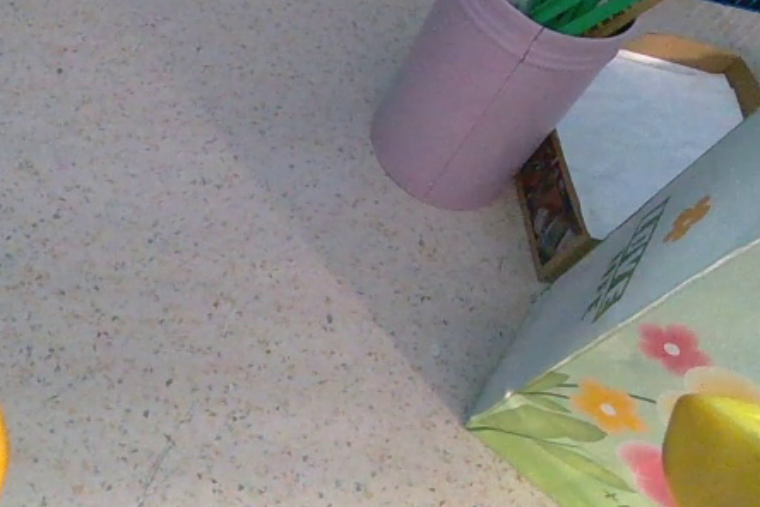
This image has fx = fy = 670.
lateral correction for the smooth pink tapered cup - right: 8.3cm
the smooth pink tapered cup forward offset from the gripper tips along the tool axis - 28.0cm
